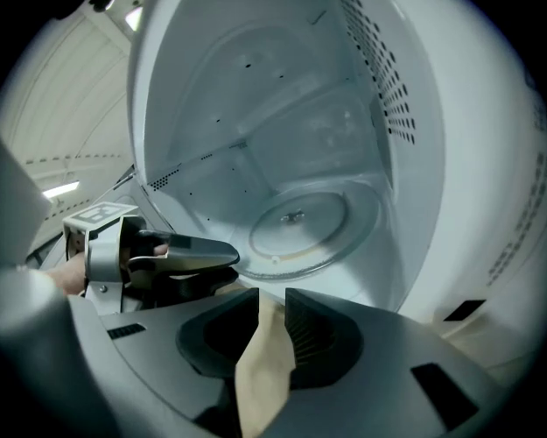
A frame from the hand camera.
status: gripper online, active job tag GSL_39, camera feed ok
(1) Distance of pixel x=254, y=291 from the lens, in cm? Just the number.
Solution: 9.9
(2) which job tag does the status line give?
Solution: GSL_39
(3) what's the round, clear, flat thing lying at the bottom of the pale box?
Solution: a glass turntable plate
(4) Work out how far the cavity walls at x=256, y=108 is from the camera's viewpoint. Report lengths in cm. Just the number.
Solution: 19.6
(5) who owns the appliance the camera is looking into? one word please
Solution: unknown
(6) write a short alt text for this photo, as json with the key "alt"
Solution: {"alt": "fisheye view from a gripper looking into an open, empty appliance with pale walls and a round glass plate"}
